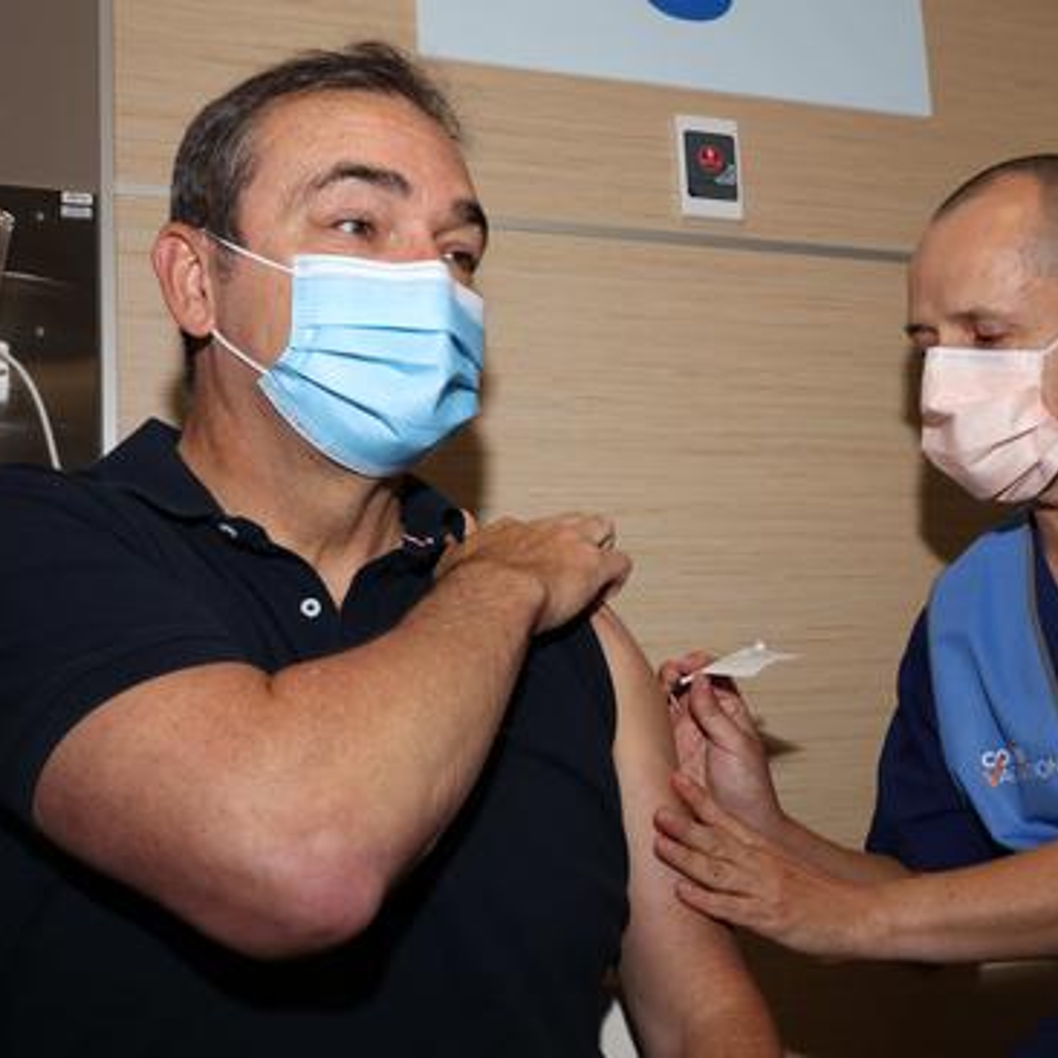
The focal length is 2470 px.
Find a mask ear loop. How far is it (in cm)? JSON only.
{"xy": [261, 261], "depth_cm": 141.1}
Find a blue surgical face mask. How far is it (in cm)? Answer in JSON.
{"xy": [374, 359], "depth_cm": 139.9}
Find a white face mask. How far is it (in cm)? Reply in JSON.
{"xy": [998, 417], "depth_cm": 161.1}
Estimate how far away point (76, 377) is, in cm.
159.8
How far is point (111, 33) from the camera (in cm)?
164.5
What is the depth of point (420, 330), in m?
1.412
